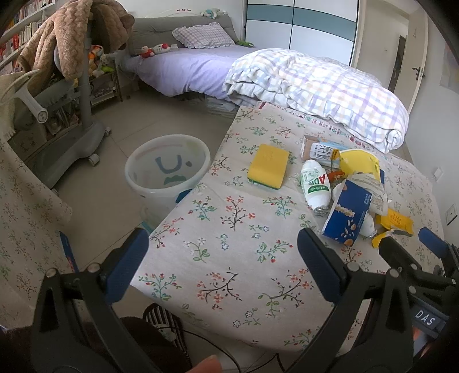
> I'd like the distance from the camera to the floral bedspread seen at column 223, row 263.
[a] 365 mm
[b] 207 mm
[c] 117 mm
b
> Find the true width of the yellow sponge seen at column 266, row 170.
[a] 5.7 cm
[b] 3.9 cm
a
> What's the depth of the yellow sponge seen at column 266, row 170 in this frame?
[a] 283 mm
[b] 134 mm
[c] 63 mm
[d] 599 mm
a
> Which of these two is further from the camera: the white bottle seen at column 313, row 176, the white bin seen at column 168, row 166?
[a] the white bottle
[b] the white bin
b
